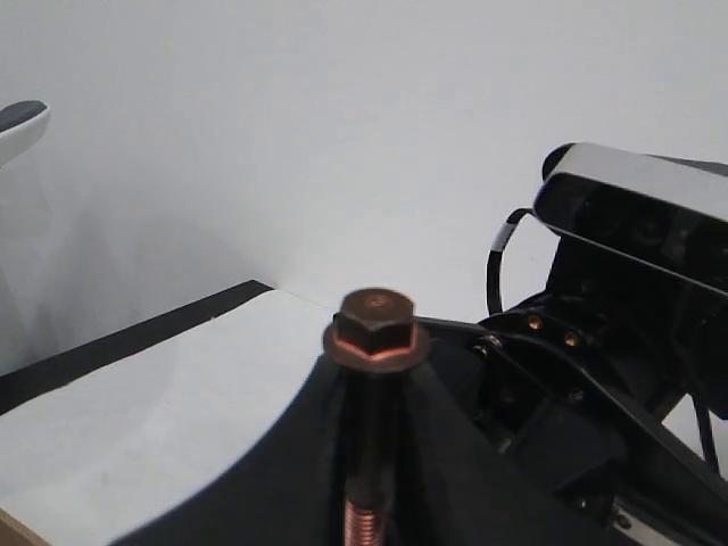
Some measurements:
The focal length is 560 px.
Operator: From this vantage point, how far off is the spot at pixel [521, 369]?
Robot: 17.8 centimetres.
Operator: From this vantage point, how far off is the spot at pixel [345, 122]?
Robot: 77.1 centimetres.
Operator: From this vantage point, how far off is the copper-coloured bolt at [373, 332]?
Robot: 10.0 centimetres.
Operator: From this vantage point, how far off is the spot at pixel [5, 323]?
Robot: 117.8 centimetres.
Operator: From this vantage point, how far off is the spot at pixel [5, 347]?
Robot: 118.2 centimetres.
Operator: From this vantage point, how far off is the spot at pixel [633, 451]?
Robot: 16.2 centimetres.
